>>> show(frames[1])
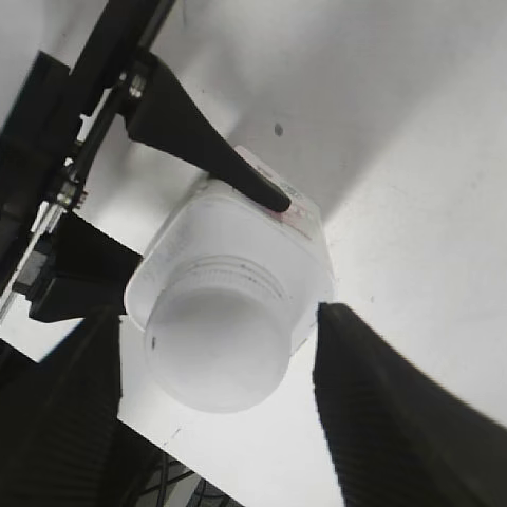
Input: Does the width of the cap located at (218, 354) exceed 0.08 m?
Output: No.
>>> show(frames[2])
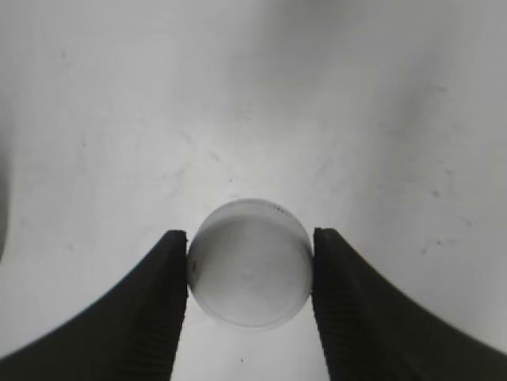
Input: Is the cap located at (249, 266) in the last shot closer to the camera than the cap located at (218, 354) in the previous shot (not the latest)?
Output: Yes.
